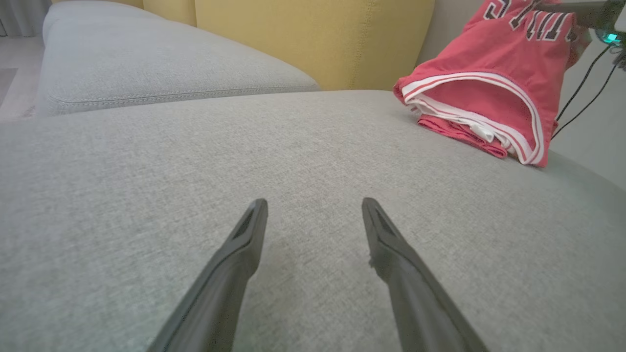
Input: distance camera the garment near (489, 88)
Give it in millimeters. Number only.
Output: 269
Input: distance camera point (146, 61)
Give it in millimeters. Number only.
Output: 429
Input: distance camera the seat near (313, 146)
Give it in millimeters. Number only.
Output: 189
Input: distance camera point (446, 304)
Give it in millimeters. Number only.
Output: 60
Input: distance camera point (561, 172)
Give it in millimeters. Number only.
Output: 260
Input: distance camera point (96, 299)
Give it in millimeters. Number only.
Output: 79
